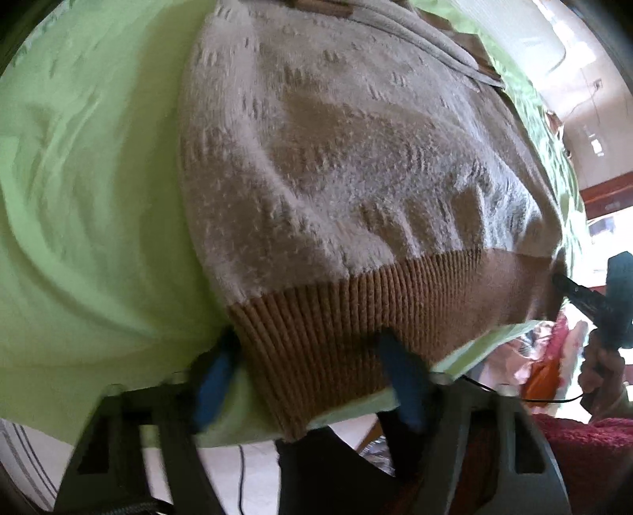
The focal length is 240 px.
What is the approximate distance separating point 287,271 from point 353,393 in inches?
3.01

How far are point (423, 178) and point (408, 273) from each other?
6.5 cm

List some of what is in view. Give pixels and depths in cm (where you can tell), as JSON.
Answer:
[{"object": "beige knit sweater", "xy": [348, 166], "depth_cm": 12.2}, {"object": "green bedsheet", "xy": [87, 206]}, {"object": "brown ribbed hem", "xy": [336, 333], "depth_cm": 11.3}]

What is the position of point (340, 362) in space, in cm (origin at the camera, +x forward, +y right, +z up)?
(11.6, 1.3, -4.9)

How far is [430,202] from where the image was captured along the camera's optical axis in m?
0.142

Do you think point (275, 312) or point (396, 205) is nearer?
point (275, 312)

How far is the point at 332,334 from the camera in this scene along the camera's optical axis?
112 millimetres

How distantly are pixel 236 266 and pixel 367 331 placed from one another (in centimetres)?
7.0

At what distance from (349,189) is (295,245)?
0.149 ft

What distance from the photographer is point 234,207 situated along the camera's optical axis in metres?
0.098

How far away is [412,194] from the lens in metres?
0.138

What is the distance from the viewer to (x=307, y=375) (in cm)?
11.1

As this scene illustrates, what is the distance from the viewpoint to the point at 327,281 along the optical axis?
0.361ft

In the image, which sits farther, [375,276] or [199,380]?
[375,276]

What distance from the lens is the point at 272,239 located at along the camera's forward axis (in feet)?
0.334

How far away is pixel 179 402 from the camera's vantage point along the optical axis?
60mm

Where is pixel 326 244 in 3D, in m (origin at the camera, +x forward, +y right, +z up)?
(0.108, 0.006, 0.009)

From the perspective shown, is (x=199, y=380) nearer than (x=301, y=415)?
Yes
